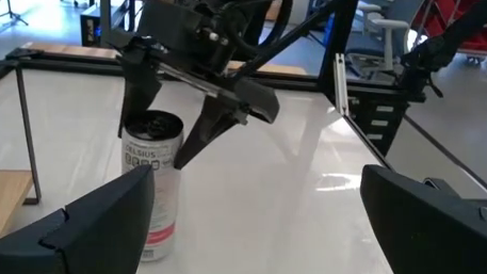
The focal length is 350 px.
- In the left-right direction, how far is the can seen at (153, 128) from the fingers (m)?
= left: 0.078
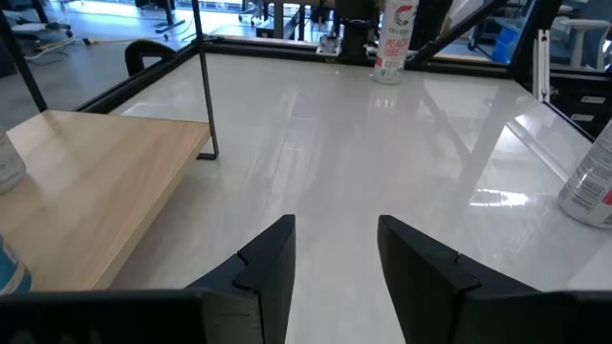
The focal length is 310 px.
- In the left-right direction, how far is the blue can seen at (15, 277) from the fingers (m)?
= left: 0.156
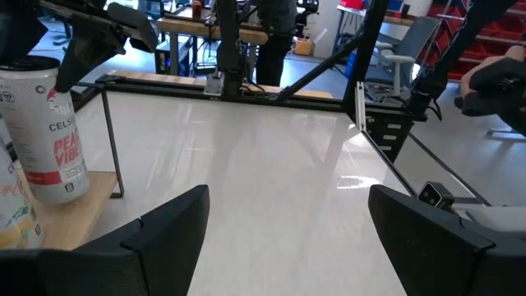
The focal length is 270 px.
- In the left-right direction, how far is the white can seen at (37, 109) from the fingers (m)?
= left: 0.231
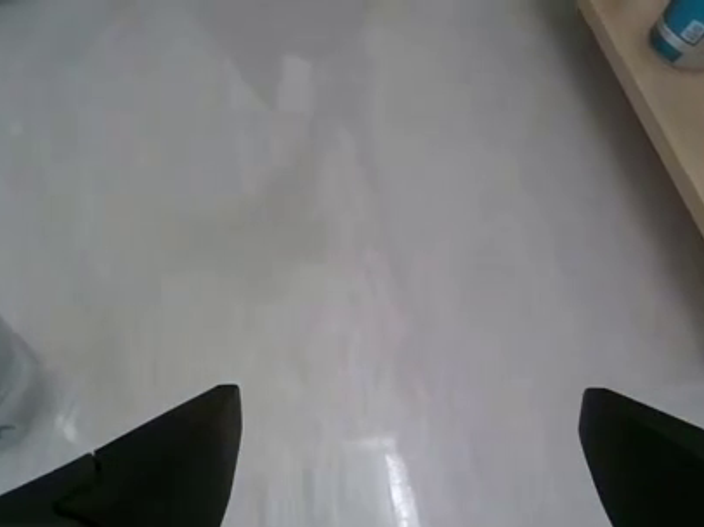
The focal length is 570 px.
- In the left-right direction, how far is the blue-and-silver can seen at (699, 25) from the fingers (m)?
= right: 0.219
